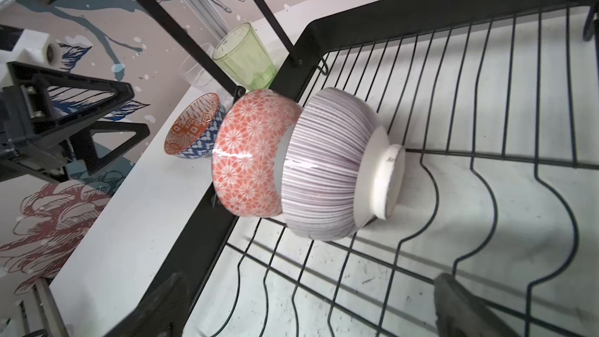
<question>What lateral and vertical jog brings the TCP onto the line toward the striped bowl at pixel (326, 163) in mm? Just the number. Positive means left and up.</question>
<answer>[-11, +13]</answer>
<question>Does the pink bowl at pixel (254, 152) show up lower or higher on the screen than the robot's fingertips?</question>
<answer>higher</answer>
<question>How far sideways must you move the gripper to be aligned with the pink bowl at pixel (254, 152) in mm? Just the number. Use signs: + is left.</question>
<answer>+40</answer>
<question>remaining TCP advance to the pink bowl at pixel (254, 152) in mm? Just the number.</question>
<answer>101</answer>
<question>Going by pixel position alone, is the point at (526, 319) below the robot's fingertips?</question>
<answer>yes</answer>
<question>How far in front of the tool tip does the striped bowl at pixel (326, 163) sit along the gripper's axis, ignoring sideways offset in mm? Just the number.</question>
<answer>63</answer>
